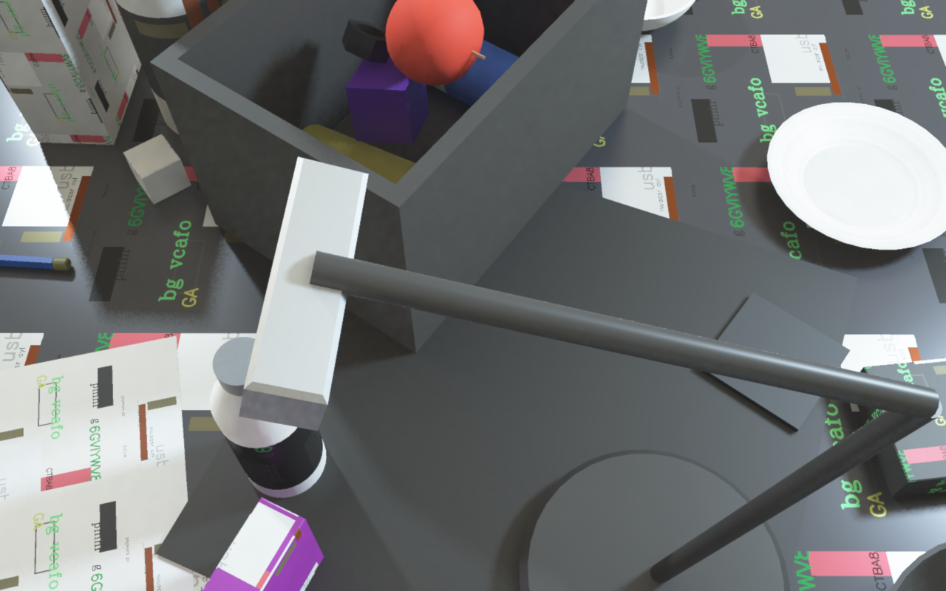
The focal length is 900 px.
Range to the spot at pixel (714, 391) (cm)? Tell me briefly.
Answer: About 63.2 cm from the camera.
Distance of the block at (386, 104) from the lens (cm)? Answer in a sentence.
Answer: It's 64.3 cm away.
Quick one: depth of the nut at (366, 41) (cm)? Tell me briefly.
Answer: 64.3 cm from the camera.
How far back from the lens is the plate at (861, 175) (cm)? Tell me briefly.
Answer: Looks like 73.5 cm.
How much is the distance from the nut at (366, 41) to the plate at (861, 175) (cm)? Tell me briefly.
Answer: Close to 41.3 cm.
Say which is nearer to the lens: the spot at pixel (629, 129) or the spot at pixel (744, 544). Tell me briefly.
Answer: The spot at pixel (744, 544).
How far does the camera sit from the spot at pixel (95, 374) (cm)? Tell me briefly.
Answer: Close to 64.3 cm.
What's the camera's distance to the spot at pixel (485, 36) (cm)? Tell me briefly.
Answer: Roughly 80.8 cm.
